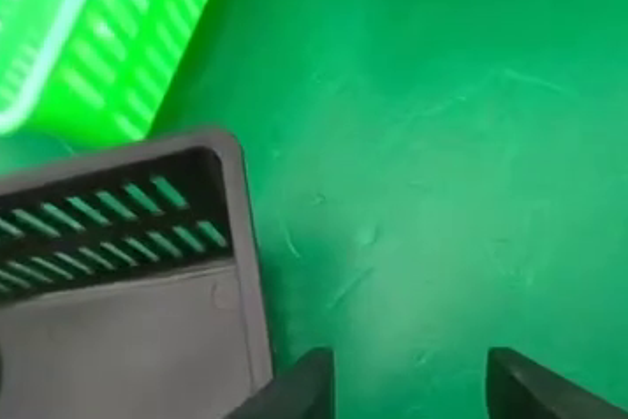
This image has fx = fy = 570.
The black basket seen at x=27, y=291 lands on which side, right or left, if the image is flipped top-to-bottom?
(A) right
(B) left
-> (B)
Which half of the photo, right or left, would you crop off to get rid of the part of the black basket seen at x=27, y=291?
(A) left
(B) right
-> (A)
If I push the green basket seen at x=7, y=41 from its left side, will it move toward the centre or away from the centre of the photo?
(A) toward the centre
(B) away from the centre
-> (A)
